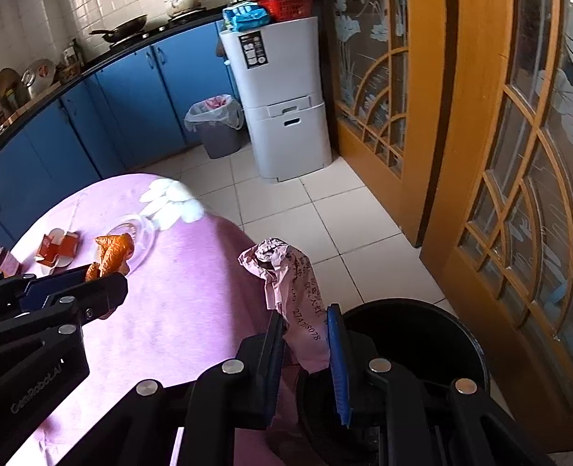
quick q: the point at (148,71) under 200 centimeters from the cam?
Yes

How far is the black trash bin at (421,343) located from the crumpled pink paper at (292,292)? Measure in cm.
30.4 centimeters

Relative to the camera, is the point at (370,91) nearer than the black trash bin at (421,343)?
No

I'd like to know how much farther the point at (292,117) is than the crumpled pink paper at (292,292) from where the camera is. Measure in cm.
96.7 centimeters

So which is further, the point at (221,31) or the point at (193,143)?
The point at (193,143)

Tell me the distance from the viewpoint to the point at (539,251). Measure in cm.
36.2 centimeters

